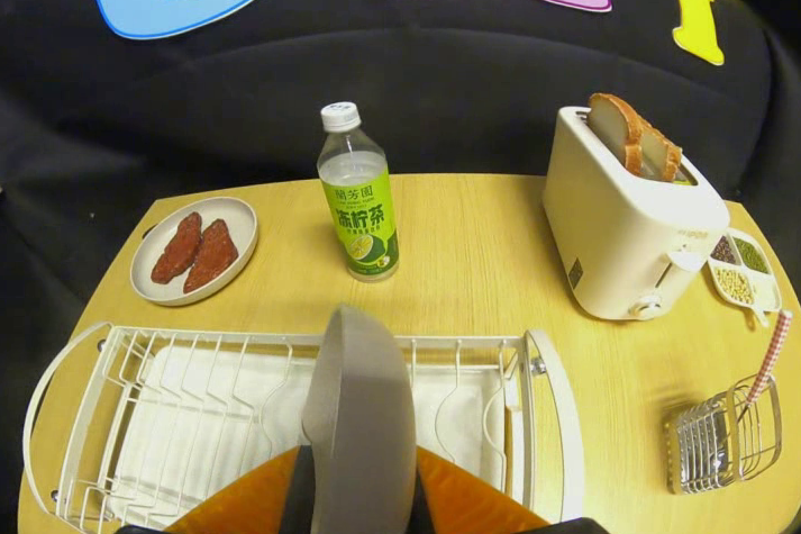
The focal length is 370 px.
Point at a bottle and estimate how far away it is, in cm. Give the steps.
Location: (357, 193)
Edges: (327, 199), (389, 182)
Size in the image = √((389 − 327)² + (199 − 182)²) = 64 px
Actual size ≈ 5.6 cm
Depth = focal length × actual size ÷ size in the image = 370 × 5.6 ÷ 64 = 32.4 cm
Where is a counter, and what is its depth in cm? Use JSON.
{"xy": [483, 244], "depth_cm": 40.5}
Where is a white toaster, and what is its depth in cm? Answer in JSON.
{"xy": [629, 222], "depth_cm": 22.2}
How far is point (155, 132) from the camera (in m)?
0.50
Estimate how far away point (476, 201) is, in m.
0.45
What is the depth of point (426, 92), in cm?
44.3
